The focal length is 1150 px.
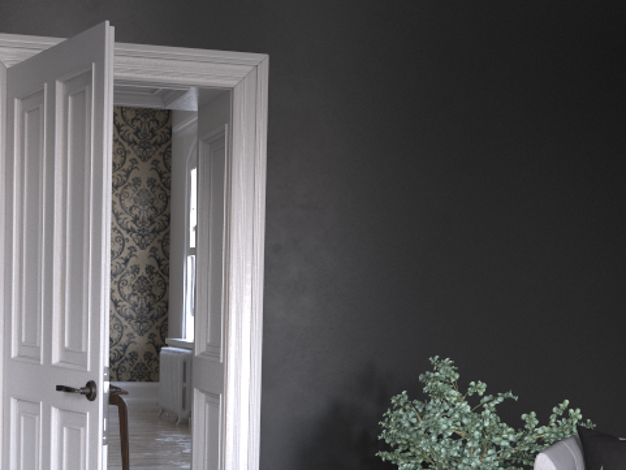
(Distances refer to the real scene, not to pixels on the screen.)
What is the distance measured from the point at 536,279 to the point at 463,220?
51 centimetres

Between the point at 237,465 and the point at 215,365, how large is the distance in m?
0.53

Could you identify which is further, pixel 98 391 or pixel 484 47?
pixel 484 47

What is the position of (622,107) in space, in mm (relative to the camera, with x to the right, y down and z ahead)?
(1608, -653, 6321)

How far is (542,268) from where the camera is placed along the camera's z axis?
20.1ft

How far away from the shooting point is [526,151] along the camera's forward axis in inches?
241

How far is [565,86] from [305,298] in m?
1.78

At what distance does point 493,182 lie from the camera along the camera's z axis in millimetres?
6047

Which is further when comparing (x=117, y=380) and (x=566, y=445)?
(x=117, y=380)

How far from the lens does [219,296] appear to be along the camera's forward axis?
5.87 meters

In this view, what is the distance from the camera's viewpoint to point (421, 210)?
5905mm

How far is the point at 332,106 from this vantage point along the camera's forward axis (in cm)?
577

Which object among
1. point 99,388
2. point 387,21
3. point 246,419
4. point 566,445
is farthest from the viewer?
point 387,21

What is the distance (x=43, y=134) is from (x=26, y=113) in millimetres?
229

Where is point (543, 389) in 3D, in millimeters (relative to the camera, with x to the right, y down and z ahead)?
(1197, 810, 6093)

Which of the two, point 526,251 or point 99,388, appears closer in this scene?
point 99,388

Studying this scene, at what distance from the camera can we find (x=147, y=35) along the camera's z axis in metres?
5.48

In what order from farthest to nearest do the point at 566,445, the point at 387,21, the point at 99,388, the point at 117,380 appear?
the point at 117,380, the point at 387,21, the point at 566,445, the point at 99,388

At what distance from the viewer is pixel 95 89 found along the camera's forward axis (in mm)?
4416

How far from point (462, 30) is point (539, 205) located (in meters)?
0.97

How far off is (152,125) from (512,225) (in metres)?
9.23

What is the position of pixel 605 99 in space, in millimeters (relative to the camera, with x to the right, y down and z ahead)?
(1513, -690, 6288)

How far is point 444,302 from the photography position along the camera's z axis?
5926 millimetres
